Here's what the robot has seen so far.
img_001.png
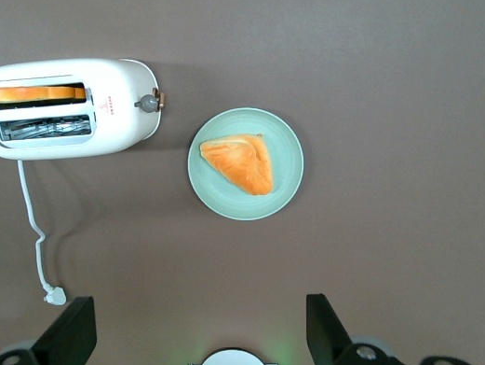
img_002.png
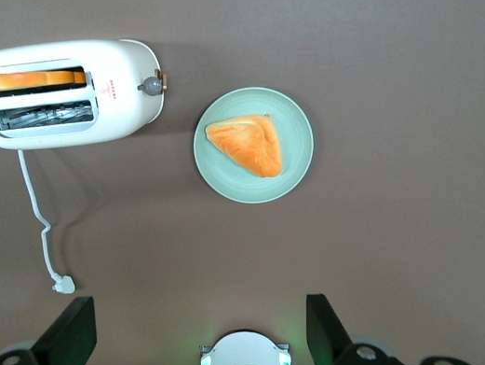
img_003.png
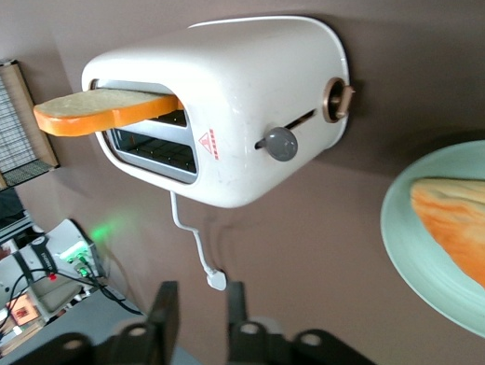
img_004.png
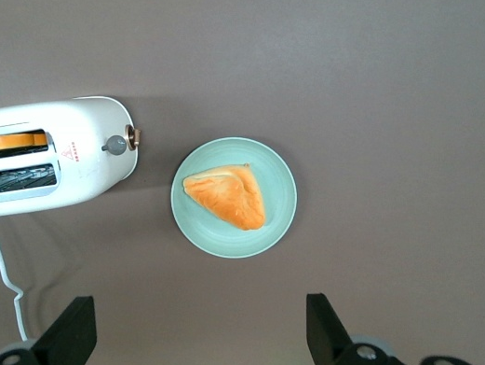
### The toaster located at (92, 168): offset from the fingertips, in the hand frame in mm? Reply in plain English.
Measured from the fingertips in the gripper frame, the toaster located at (92, 168) lies 152 millimetres left, 19 millimetres up and 274 millimetres forward.

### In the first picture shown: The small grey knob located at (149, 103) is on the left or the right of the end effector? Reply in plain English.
With respect to the fingers, the small grey knob located at (149, 103) is located on the left.

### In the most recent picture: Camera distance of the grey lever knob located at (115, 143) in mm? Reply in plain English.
The camera is separated from the grey lever knob located at (115, 143) by 434 millimetres.

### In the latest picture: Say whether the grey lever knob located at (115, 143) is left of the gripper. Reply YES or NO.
YES

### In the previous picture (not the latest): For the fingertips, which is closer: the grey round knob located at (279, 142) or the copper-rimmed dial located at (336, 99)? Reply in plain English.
Of the copper-rimmed dial located at (336, 99) and the grey round knob located at (279, 142), the fingertips are closer to the grey round knob.

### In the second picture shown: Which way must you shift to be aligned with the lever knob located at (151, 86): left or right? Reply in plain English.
To line up with the lever knob located at (151, 86), the gripper must shift left.

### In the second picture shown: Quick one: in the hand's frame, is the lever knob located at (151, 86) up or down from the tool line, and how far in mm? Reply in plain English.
In the eye-in-hand camera, the up/down gap between the gripper's aim and the lever knob located at (151, 86) is 118 millimetres up.

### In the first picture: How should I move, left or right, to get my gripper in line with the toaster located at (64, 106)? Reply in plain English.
The side of the gripper that the toaster located at (64, 106) is on is the left.

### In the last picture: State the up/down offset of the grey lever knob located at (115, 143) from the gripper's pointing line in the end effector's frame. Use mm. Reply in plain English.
From the hand camera's perspective, the grey lever knob located at (115, 143) is offset from the gripper centerline by 48 millimetres up.

